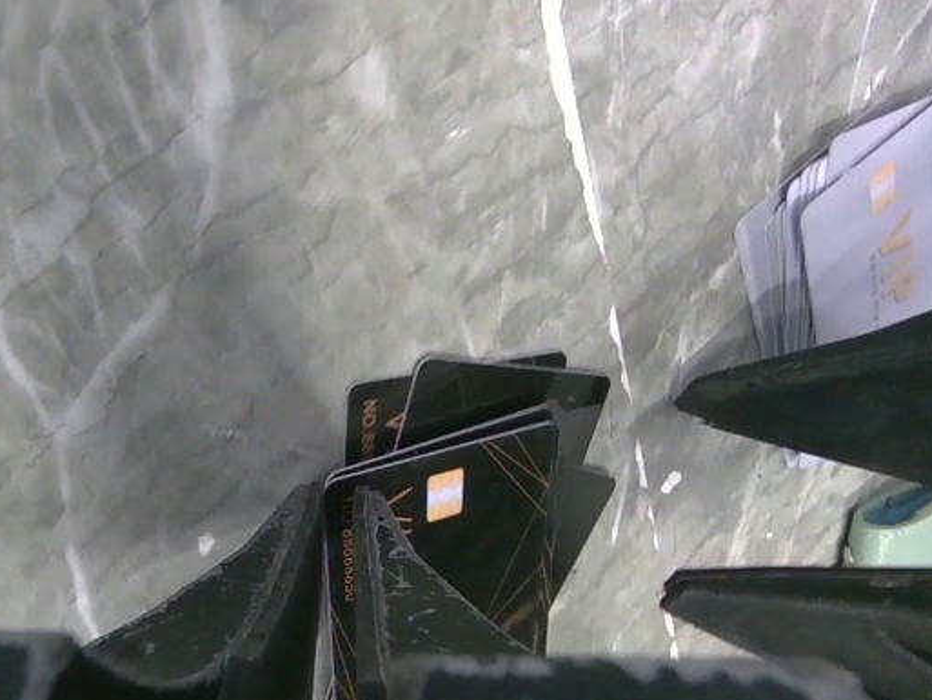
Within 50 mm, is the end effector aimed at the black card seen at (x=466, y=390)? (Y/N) Y.
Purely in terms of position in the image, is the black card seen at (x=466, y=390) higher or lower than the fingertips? Higher.
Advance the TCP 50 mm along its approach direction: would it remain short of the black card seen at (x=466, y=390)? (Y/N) N.
